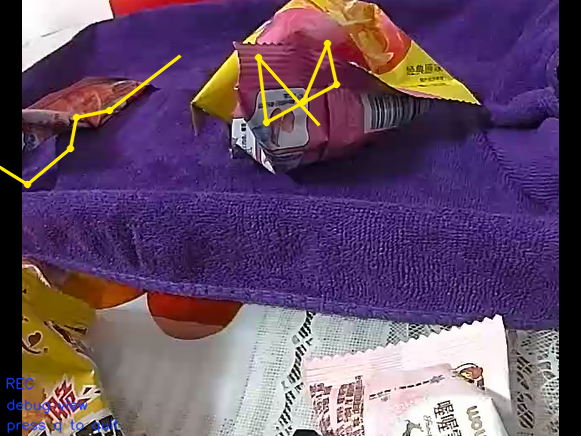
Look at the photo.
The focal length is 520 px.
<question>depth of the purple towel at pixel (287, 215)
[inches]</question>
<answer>5.3 in</answer>
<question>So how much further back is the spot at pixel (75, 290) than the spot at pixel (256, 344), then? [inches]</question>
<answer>1.3 in</answer>
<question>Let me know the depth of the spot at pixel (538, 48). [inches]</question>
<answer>7.8 in</answer>
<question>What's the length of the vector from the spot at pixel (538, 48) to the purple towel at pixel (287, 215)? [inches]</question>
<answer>5.6 in</answer>
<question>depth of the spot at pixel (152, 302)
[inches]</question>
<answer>6.6 in</answer>
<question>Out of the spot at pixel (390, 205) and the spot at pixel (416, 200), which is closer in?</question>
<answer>The spot at pixel (390, 205)</answer>
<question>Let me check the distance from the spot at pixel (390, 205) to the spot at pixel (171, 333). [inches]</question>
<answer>3.1 in</answer>
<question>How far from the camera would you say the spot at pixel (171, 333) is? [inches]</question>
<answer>6.2 in</answer>
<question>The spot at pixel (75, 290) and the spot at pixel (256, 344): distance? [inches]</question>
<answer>3.1 in</answer>
